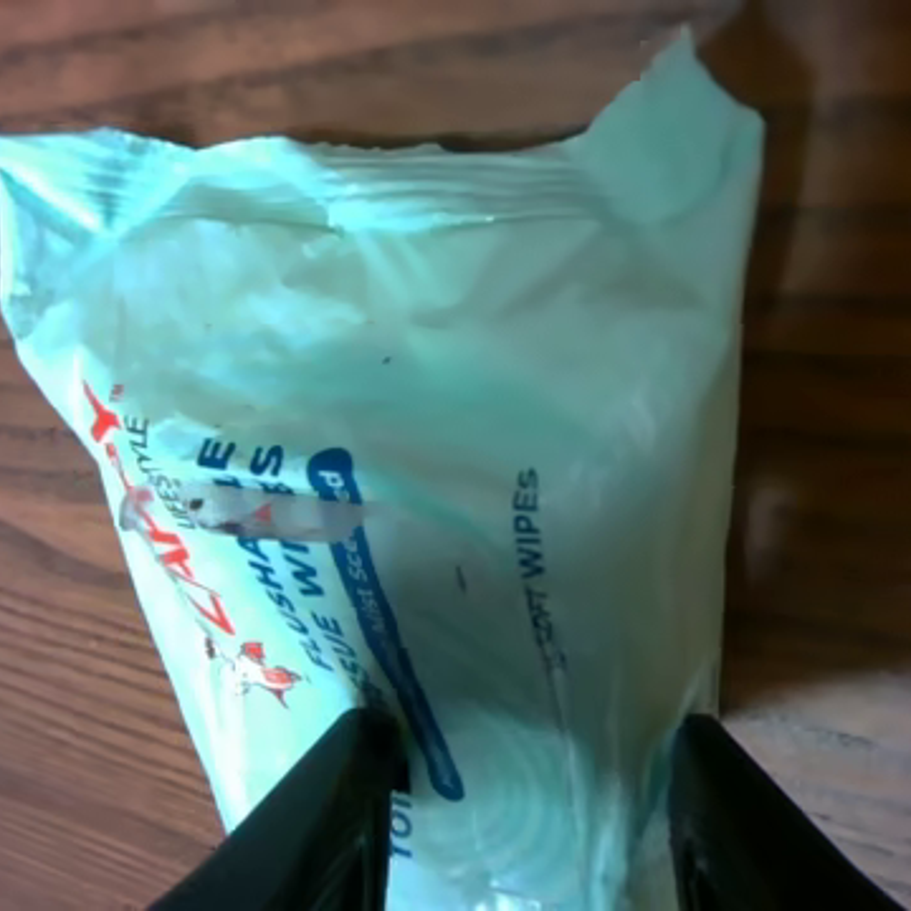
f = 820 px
The distance from the fingertips to the wipes packet is 50 millimetres.
